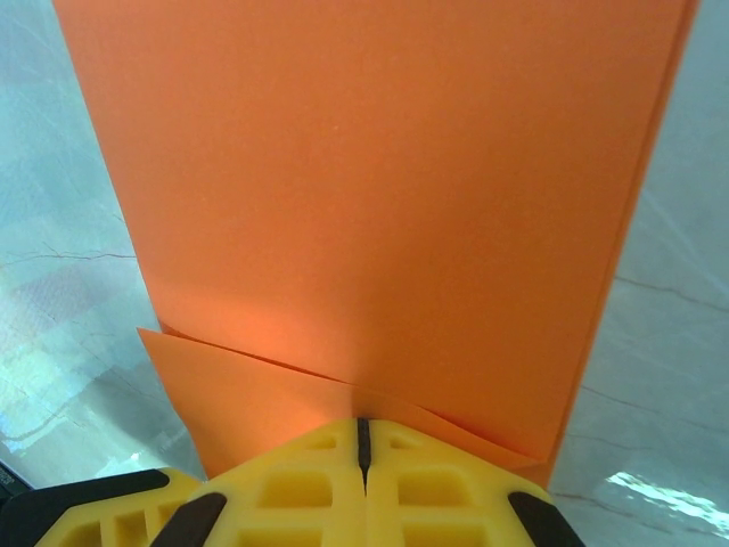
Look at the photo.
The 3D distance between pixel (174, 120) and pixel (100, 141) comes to 1.0 in.
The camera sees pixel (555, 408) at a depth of 2.6 in.
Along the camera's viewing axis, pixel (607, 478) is 2.7 in out.
